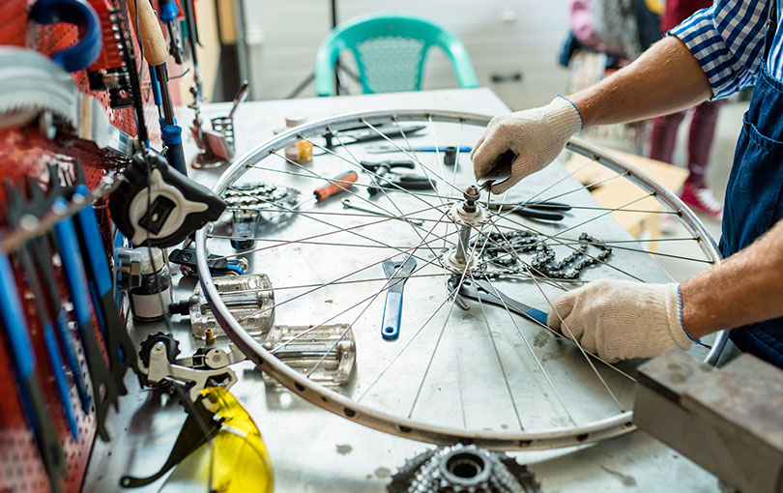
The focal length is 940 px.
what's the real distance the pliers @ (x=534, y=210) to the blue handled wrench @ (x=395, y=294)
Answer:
0.30 meters.
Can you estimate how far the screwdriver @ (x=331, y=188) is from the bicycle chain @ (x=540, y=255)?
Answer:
0.34 meters.
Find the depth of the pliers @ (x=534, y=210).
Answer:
1.36 meters.
